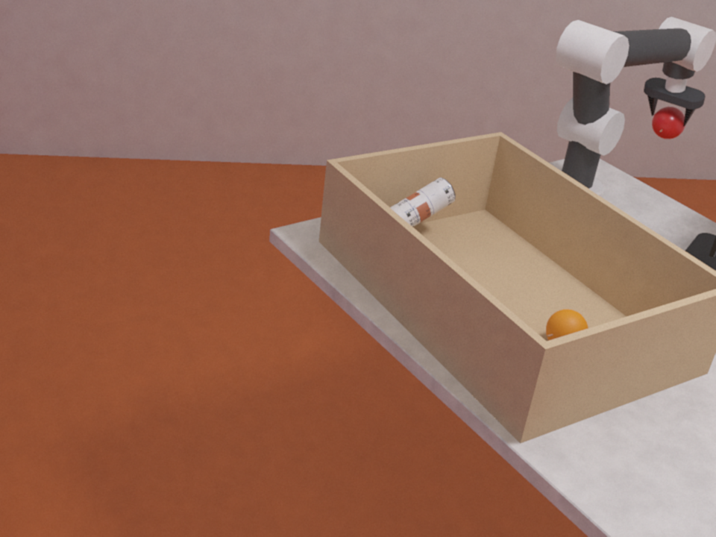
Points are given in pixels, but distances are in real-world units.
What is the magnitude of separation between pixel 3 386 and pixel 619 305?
6.027 feet

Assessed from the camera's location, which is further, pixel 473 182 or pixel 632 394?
pixel 473 182

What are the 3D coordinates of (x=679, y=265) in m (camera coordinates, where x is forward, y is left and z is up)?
(1.527, -0.524, 0.004)

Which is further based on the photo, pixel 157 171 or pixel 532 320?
pixel 157 171

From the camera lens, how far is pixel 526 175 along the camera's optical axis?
180.7cm

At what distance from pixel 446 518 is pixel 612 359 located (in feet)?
4.014

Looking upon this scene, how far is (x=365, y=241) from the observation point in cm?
161.1

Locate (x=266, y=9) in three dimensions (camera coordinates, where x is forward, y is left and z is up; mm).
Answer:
(3743, 365, 1036)

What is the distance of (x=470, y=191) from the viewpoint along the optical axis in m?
1.888

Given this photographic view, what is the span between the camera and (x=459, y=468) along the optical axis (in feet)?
8.600

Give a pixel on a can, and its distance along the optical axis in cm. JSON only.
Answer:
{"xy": [426, 201], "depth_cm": 172.7}

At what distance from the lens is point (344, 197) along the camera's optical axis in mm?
1644

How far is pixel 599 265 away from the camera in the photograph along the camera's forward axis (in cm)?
168.4

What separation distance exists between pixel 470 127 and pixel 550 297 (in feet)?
8.420

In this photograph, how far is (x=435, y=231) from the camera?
1837mm

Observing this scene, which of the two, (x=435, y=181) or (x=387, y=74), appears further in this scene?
(x=387, y=74)

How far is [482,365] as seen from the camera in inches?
54.58

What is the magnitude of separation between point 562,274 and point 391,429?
1.113m
